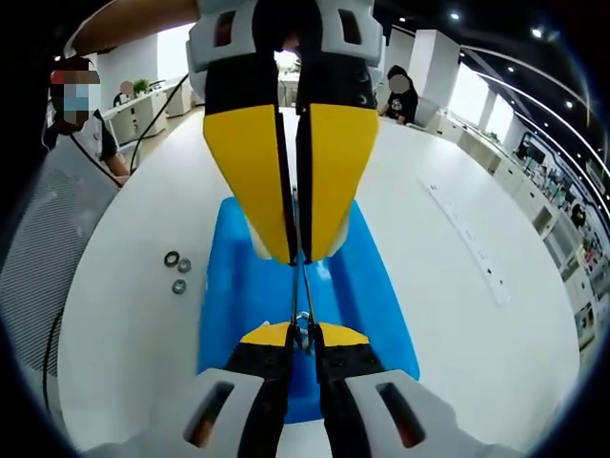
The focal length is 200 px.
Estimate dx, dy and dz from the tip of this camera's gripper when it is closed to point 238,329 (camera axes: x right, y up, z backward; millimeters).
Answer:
(-55, -10, -7)

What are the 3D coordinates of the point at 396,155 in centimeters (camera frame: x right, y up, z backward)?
(21.6, 18.8, -42.5)

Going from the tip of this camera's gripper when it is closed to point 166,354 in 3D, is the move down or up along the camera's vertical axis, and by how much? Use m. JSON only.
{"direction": "down", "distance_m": 0.036}

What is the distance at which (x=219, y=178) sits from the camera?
0.27 m

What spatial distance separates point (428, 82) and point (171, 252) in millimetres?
4386

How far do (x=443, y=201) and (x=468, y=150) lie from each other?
116.05 inches

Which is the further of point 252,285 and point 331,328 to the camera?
point 252,285

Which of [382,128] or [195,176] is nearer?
[195,176]

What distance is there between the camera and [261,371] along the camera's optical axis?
0.06 meters

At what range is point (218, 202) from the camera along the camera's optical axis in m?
0.24

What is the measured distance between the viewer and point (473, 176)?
47.7cm

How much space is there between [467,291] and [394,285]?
0.373ft

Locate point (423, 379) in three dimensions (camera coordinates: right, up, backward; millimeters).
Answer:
(102, -127, -120)

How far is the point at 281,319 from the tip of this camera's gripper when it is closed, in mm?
36

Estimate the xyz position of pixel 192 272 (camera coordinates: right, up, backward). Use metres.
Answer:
(-0.110, -0.037, -0.169)

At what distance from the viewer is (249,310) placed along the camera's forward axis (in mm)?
151

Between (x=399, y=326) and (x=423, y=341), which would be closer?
(x=399, y=326)

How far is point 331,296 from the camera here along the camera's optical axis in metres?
0.17

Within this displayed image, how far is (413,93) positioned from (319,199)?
2263 millimetres

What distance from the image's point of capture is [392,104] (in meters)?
1.67

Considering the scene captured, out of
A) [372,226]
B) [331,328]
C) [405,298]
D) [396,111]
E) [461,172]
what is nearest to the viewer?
[331,328]

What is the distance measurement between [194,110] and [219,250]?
460.9cm

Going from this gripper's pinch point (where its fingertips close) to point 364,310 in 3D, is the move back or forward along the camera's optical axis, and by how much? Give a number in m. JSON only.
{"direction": "forward", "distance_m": 0.022}

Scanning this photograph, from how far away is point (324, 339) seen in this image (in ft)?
0.28

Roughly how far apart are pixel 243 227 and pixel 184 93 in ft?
13.98

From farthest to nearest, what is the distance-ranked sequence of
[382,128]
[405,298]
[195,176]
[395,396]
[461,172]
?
[382,128]
[461,172]
[195,176]
[405,298]
[395,396]

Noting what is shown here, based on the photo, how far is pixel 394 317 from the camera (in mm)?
113
